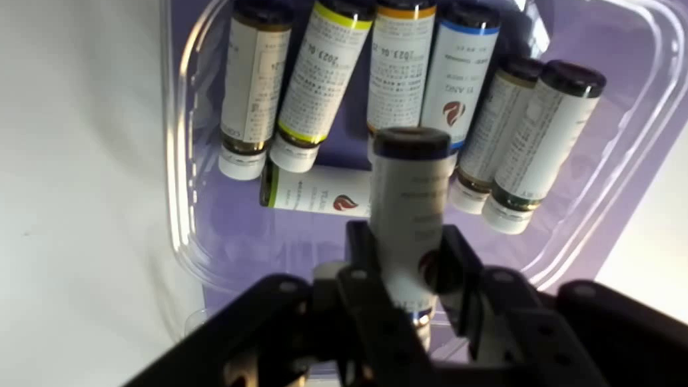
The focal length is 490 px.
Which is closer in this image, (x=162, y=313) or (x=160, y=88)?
(x=160, y=88)

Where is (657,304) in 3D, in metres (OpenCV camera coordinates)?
(0.220, 0.079, 0.357)

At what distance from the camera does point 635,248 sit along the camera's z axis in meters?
0.319

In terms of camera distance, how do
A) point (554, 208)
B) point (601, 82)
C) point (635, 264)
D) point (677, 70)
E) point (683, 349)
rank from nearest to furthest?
point (683, 349) < point (601, 82) < point (677, 70) < point (554, 208) < point (635, 264)

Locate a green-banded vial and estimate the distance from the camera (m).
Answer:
[321, 190], 0.243 m

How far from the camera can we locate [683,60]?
0.791 feet

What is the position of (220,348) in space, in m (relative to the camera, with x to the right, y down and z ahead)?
(-0.025, 0.031, 0.096)

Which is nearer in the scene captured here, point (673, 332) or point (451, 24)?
point (673, 332)

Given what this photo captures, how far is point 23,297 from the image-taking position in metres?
0.287

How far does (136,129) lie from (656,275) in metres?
0.337

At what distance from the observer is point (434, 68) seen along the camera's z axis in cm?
21.0

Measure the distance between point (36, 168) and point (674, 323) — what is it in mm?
260

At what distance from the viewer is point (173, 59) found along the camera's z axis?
8.23 inches

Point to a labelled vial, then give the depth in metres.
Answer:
(410,212), 0.150 metres

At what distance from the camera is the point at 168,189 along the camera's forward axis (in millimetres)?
251

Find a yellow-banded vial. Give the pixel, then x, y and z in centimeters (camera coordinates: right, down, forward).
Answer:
(323, 70), at (-0.9, -4.9, 19.8)

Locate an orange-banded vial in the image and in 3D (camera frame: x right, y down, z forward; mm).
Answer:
(402, 65), at (24, -53, 204)

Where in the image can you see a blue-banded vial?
[460,74]

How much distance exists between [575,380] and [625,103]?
209 millimetres

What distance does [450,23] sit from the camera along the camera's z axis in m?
0.200

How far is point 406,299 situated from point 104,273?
205 millimetres

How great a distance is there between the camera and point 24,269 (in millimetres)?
274

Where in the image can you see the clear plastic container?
(174, 158)
